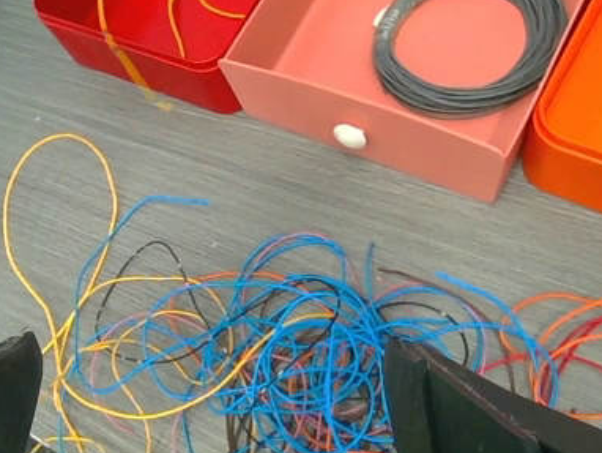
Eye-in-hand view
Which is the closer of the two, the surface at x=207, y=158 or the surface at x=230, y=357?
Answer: the surface at x=230, y=357
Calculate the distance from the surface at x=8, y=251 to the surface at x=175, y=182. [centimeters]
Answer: about 14.4 centimeters
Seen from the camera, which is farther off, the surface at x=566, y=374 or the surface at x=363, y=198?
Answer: the surface at x=363, y=198
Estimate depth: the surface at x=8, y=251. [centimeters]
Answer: about 45.4 centimeters
